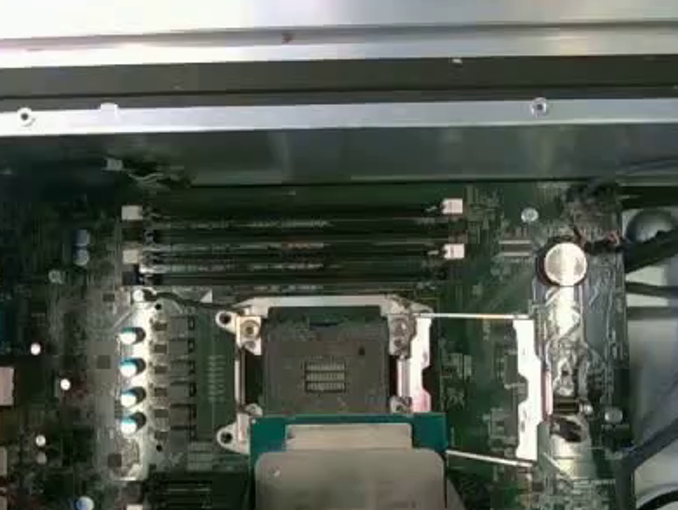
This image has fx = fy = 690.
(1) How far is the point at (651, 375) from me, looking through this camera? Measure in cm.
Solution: Close to 34.5 centimetres.
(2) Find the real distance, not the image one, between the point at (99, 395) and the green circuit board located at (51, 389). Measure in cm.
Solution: Roughly 2.4 centimetres.
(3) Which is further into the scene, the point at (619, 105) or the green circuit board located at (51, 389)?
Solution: The green circuit board located at (51, 389) is more distant.
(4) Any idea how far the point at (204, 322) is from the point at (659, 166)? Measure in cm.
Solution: They're about 21.7 centimetres apart.
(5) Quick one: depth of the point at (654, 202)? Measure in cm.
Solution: Looks like 34.9 centimetres.
